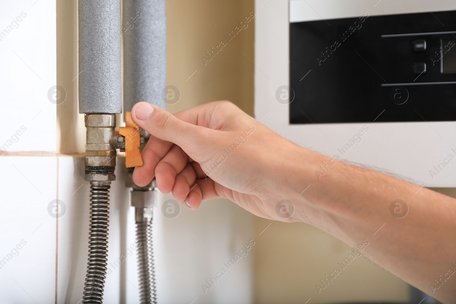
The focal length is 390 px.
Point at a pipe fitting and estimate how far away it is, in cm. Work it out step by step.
Pixel: (101, 146)
Edge pixels: (100, 181), (101, 114)
Apparent span = sqrt((101 - 100)**2 + (181 - 114)**2) = 67 px
Actual span ~ 6.1 cm
Depth = focal length * actual span / apparent span = 390 * 6.1 / 67 = 35.5 cm
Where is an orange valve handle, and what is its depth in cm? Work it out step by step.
Pixel: (131, 142)
Edge pixels: (127, 111), (134, 166)
Apparent span = sqrt((134 - 127)**2 + (166 - 111)**2) = 55 px
Actual span ~ 5.2 cm
Depth = focal length * actual span / apparent span = 390 * 5.2 / 55 = 36.9 cm
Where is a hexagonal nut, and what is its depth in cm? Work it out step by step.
Pixel: (100, 177)
Edge pixels: (85, 177), (115, 177)
Apparent span = 115 - 85 = 30 px
Actual span ~ 2.7 cm
Depth = focal length * actual span / apparent span = 390 * 2.7 / 30 = 35.1 cm
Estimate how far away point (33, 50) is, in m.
0.332
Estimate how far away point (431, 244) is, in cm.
32.1
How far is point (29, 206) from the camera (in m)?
0.323
